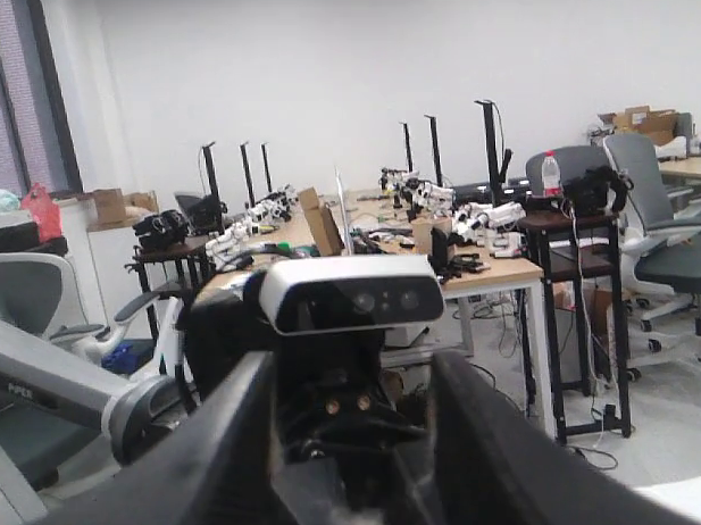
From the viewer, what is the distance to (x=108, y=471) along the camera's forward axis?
2.223m

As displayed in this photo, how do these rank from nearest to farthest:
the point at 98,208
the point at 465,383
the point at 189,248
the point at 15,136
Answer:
the point at 465,383
the point at 189,248
the point at 15,136
the point at 98,208

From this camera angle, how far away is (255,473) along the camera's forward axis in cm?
10.2

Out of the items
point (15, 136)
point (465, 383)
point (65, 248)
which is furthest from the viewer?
point (15, 136)

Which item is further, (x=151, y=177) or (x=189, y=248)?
(x=151, y=177)

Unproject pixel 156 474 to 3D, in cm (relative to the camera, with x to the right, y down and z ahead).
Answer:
(-2.5, 2.7, 7.4)

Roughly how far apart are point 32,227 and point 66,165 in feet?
4.260

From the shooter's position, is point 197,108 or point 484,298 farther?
point 197,108

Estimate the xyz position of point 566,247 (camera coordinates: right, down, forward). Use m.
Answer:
(0.850, -0.061, 2.194)

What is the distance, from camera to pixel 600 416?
87.47 inches

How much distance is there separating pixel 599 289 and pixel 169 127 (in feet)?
11.582

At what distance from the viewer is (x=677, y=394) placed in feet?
7.636

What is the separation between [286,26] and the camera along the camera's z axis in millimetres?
4293

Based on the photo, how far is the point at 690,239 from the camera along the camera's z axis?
2695mm

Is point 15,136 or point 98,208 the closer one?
point 15,136

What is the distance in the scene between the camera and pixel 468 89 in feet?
14.312

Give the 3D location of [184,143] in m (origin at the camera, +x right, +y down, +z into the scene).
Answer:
(-1.373, -0.984, 4.584)

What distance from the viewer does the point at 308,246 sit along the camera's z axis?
2544 mm

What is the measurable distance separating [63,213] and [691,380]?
373.3 centimetres

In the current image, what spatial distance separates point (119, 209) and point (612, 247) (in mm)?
3429

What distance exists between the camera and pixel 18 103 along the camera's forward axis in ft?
12.095

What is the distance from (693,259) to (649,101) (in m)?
2.381

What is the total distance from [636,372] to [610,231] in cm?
88.7
